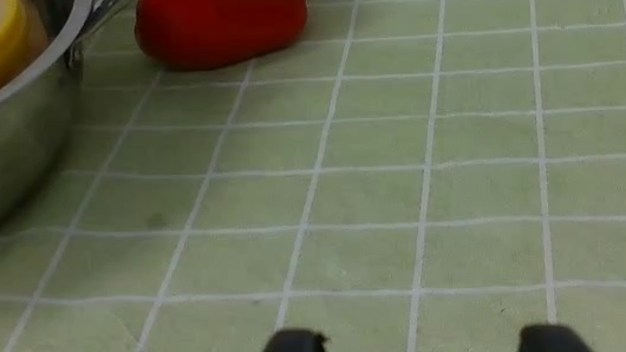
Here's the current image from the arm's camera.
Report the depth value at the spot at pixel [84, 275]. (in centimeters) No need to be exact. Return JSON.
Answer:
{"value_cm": 42}
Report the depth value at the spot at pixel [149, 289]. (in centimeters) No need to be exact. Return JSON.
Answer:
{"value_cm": 41}
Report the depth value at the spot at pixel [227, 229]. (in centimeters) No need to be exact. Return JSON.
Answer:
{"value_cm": 43}
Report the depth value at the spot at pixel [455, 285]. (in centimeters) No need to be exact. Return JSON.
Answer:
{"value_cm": 38}
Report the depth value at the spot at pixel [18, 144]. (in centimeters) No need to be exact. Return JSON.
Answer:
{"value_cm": 42}
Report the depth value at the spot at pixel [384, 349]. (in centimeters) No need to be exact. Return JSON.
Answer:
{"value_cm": 36}
